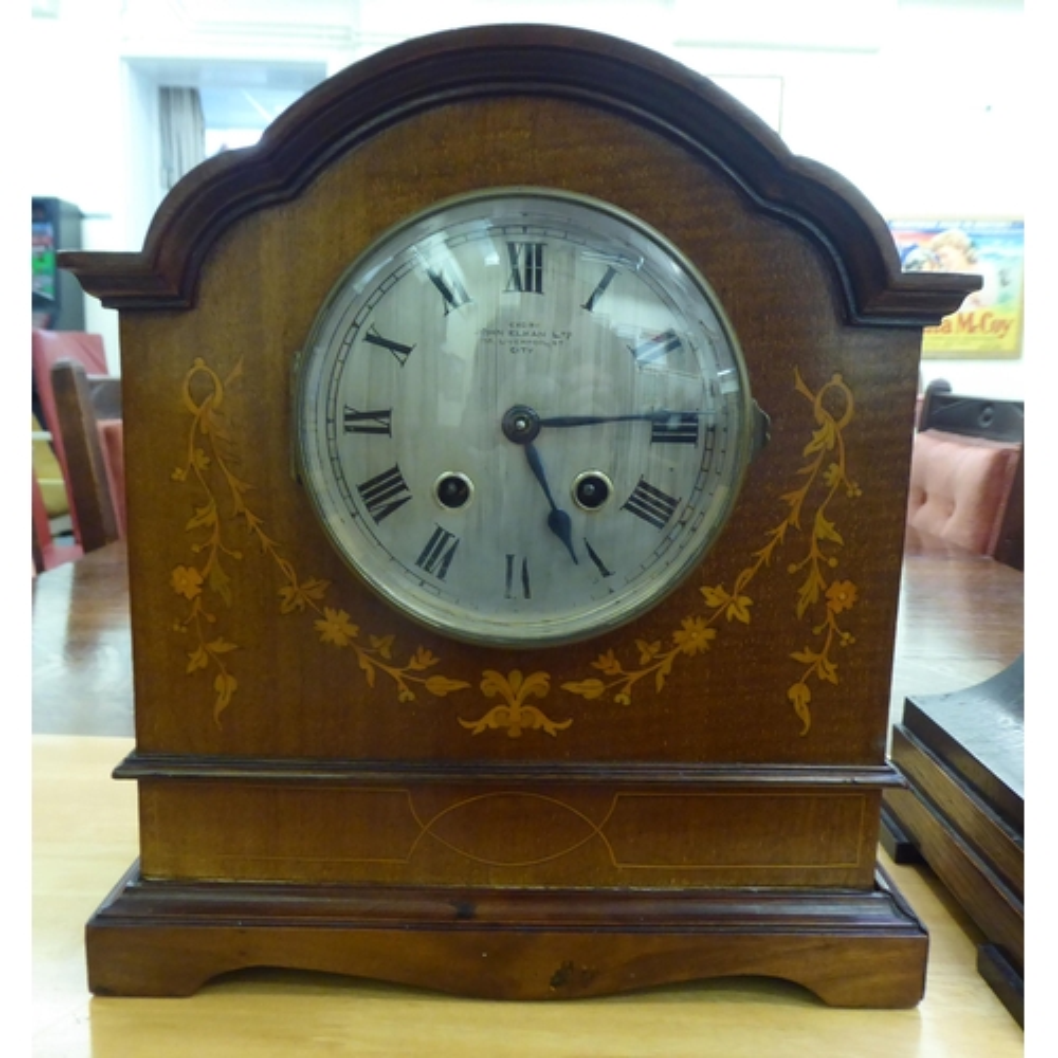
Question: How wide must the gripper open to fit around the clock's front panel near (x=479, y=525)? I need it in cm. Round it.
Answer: Width-wise, the clock's front panel near (x=479, y=525) comes in at 27 cm.

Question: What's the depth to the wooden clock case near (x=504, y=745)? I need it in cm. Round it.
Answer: The wooden clock case near (x=504, y=745) sits 55 cm from the camera.

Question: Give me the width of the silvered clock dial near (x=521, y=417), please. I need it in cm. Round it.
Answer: From the image, the width of the silvered clock dial near (x=521, y=417) is estimated at 16 cm.

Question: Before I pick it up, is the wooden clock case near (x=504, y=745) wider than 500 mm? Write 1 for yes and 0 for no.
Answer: 0

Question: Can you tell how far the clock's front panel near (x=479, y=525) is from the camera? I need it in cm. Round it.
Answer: The clock's front panel near (x=479, y=525) has a depth from the camera of 54 cm.

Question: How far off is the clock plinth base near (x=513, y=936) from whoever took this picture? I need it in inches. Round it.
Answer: The z-distance from the camera to the clock plinth base near (x=513, y=936) is 21 in.

